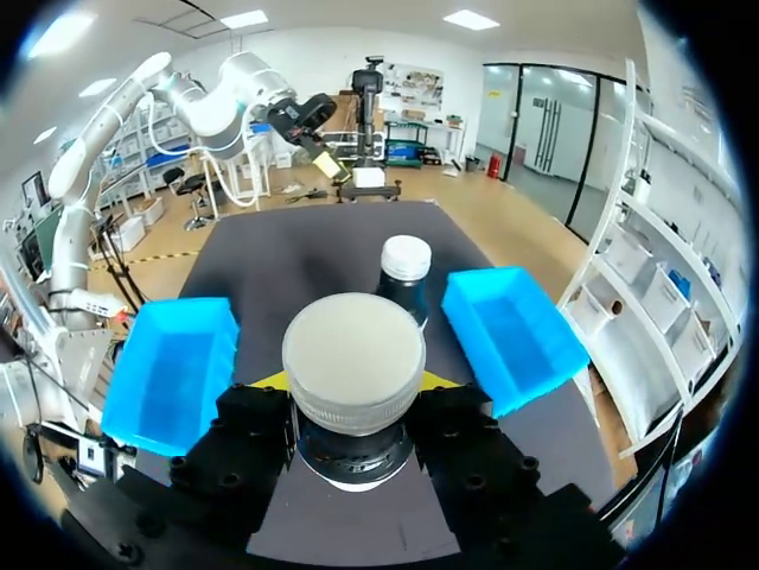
the cap at (407, 254) est. width: 0.039 metres
depth reading for the cap at (407, 254): 0.197 metres
